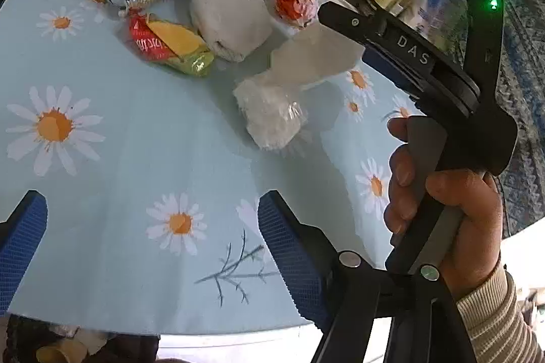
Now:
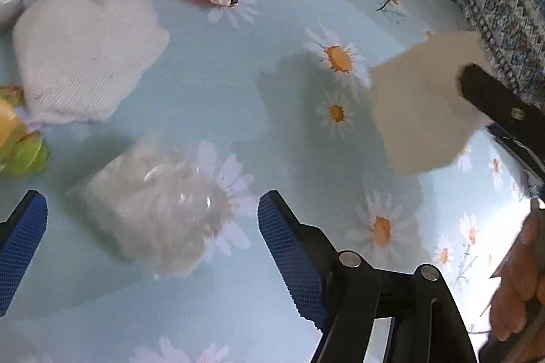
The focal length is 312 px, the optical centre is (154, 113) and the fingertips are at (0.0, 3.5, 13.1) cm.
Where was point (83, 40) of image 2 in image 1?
[239, 13]
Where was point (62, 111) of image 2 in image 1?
[224, 47]
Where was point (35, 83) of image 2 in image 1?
[214, 27]
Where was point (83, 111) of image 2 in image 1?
[233, 50]
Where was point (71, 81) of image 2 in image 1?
[232, 33]
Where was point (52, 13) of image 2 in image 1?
out of view
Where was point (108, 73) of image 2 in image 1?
[250, 37]
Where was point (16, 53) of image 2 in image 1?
[199, 8]
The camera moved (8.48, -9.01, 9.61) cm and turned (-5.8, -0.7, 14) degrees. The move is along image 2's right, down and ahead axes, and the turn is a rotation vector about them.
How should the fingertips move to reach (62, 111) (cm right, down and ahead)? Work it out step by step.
In image 1: (224, 47)
Lens distortion: small
Corrected for the turn = (224, 47) rotated by (5.8, 0.7, -14) degrees = (208, -3)
Disparity in x = 208 - 62 = 146 px
Pixels from centre = 208 - 154 = 54 px
Depth = (focal length * move right - pixels from centre * move ahead) / disparity = (312 * 8.48 - 54 * 9.61) / 146 = (2645.76 - 518.94) / 146 = 2126.82 / 146 = 14.6 cm
Right of the camera = (x - centre x) * depth / focal length = (62 - 154) * 14.6 / 312 = -4.3 cm
Down from the camera = (y - centre y) * depth / focal length = (111 - 113) * 14.6 / 312 = -0.1 cm
Offset = (right, down, depth) - fingertips = (-4.3, -0.1, 14.6) - (0.0, 3.5, 13.1) = (-4.3, -3.6, 1.5) cm
Would closing now pinch that exact spot? no
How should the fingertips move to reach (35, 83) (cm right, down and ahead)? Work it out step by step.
In image 1: (214, 27)
Lens distortion: small
Corrected for the turn = (214, 27) rotated by (5.8, 0.7, -14) degrees = (193, -21)
Disparity in x = 193 - 35 = 158 px
Pixels from centre = 193 - 154 = 39 px
Depth = (focal length * move right - pixels from centre * move ahead) / disparity = (312 * 8.48 - 39 * 9.61) / 158 = (2645.76 - 374.79) / 158 = 2270.97 / 158 = 14.4 cm
Right of the camera ~ -5.8 cm
Down from the camera ~ -1.4 cm
Offset = (right, down, depth) - fingertips = (-5.8, -1.4, 14.4) - (0.0, 3.5, 13.1) = (-5.8, -4.9, 1.3) cm
Would closing now pinch that exact spot? no
